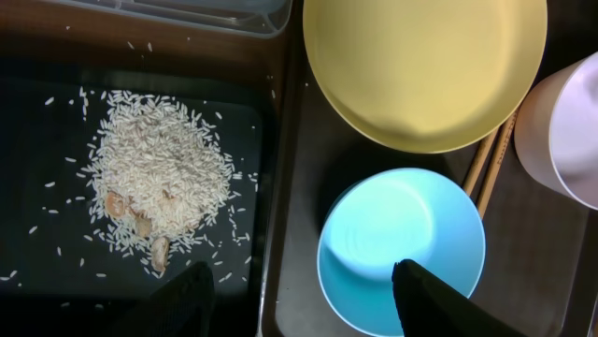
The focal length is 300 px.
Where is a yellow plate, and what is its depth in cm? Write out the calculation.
Location: (424, 64)
Opposite edges: (315, 76), (534, 76)
Apparent size = 534 - 315 = 219 px
True size ≈ 16.9 cm
Depth = focal length * true size / apparent size = 300 * 16.9 / 219 = 23.2 cm
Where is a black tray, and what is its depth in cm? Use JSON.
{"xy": [47, 132], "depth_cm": 21.2}
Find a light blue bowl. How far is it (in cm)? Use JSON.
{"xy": [404, 216], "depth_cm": 24.9}
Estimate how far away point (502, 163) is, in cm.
25.6
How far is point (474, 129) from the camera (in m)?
0.237
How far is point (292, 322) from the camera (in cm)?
25.0
